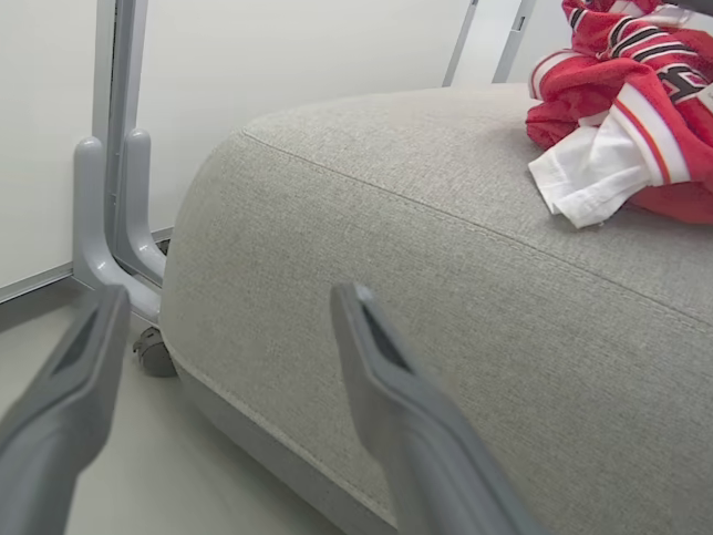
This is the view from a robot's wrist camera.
The distance from the grey post located at [114, 99] to the seat located at [590, 376] is 57.2 centimetres.
The distance from the spot at pixel [575, 246] to the spot at pixel [600, 35] is 15.7 centimetres.
The distance from the spot at pixel [312, 296] to the spot at pixel [447, 425] is 31.5 centimetres.
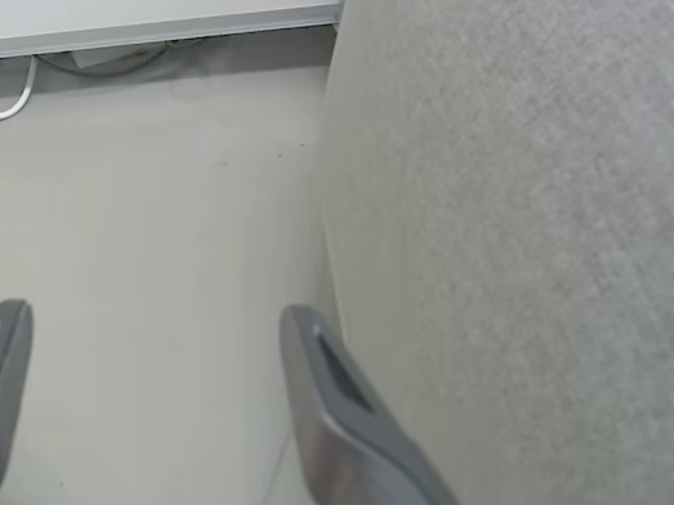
The distance from the spot at pixel [505, 139] to the spot at pixel [647, 28] is 4.0 centimetres.
The distance from the spot at pixel [603, 307] to the spot at pixel [155, 93] is 60.2 centimetres.
The distance from the spot at pixel [92, 162] to the spot at pixel [184, 309] is 20.2 centimetres.
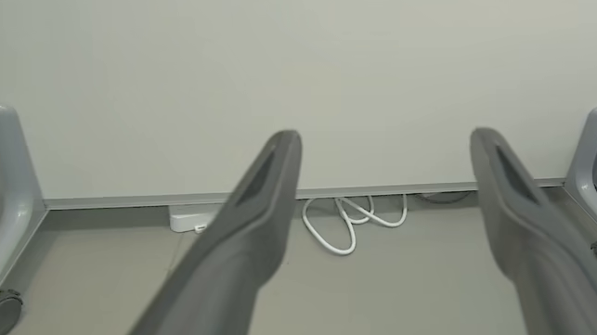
The distance from the spot at pixel [544, 0] to the spot at pixel [554, 6] is 2.3 centimetres.
The distance from the spot at pixel [512, 205] to the spot at pixel [149, 196] is 78.4 centimetres.
The distance from the spot at pixel [58, 229] to the spot at pixel [166, 124] is 29.1 centimetres.
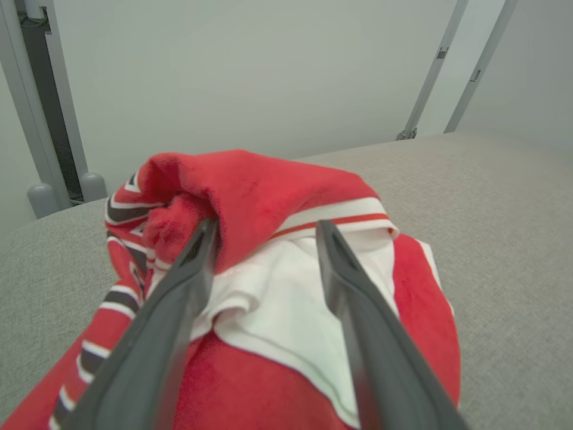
The distance from the seat located at [517, 239] to the clothing located at [260, 190] is 32.6 centimetres.
The distance from the spot at pixel [57, 177] to the spot at pixel [47, 251] is 31.7 centimetres.
The distance from the spot at pixel [548, 254] to the spot at pixel [479, 71] is 79.7 centimetres.
